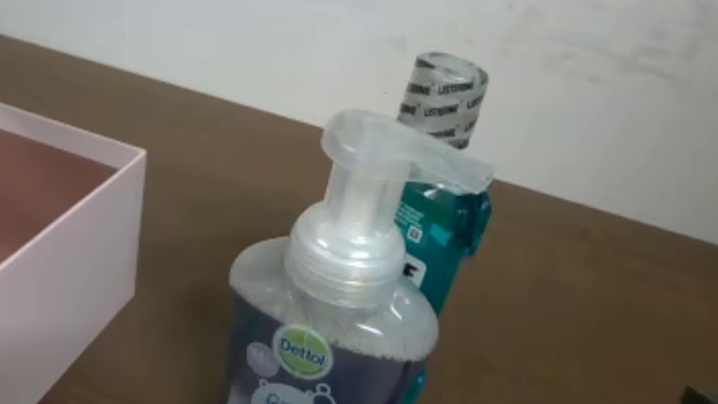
- camera depth of pixel <672, 109>: 59.1 cm
- pixel <547, 205> → pixel <245, 209> length: 29.3 cm
- dist pixel <329, 384> to pixel <672, 109>: 46.9 cm
- estimated depth of pixel <245, 209>: 47.8 cm
- distance between pixel <241, 49> and pixel <700, 147>: 42.3 cm
- camera-to-pixel <390, 258> distance: 23.7 cm
- pixel <547, 205> depth: 62.3 cm
- pixel <241, 49> distance to camera: 62.6 cm
